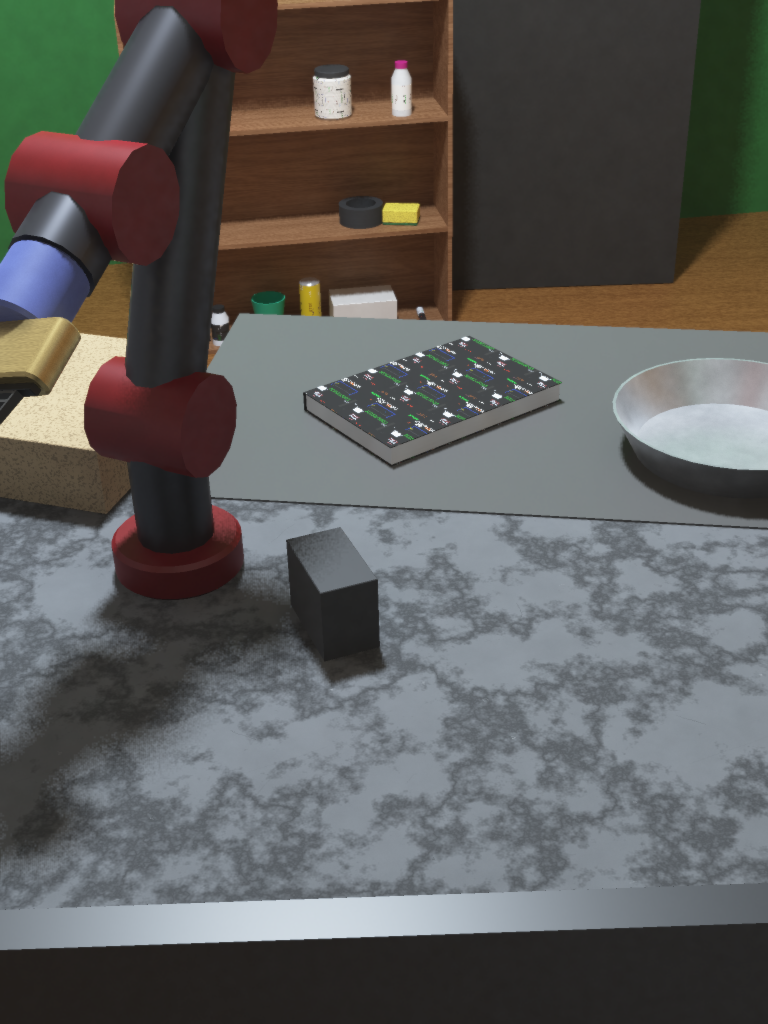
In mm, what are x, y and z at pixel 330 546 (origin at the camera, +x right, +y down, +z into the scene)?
(-44, 28, 1077)

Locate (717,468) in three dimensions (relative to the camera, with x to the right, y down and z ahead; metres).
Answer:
(0.308, -0.040, 1.214)

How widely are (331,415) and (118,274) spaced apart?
2628mm

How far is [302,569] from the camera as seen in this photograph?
1.058 meters

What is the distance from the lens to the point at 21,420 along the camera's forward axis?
1270 mm

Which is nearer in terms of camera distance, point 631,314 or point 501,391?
point 501,391

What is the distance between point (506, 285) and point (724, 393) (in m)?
2.320

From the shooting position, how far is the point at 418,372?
1.449 m

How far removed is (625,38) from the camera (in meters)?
3.326

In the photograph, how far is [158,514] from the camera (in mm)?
1113

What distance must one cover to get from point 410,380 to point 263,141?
6.676 feet

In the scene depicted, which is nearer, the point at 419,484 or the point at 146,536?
the point at 146,536

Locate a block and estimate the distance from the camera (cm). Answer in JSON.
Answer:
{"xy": [333, 593], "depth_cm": 102.6}

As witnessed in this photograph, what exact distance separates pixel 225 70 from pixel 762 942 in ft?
2.520

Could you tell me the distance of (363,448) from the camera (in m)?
1.350

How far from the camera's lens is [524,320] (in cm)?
349.1

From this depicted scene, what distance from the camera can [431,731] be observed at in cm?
98.3

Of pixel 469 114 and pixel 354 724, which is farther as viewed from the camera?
pixel 469 114
